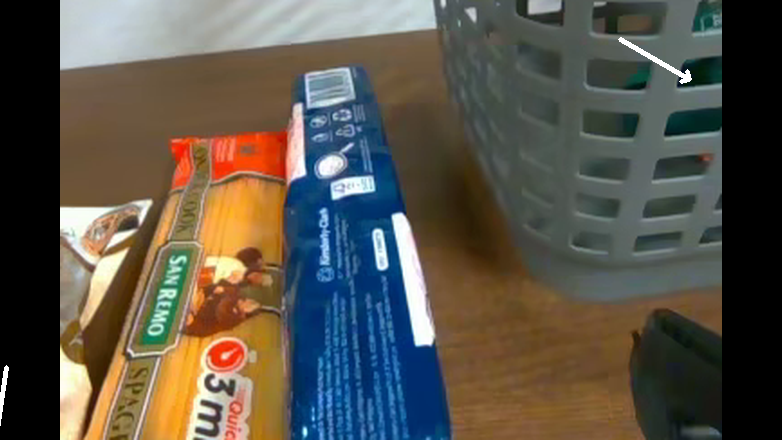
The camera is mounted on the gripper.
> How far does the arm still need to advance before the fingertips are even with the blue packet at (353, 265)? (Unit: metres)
about 0.126m
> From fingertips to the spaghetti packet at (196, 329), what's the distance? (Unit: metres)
about 0.207m
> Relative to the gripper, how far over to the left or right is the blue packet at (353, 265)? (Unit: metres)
0.001m to the right
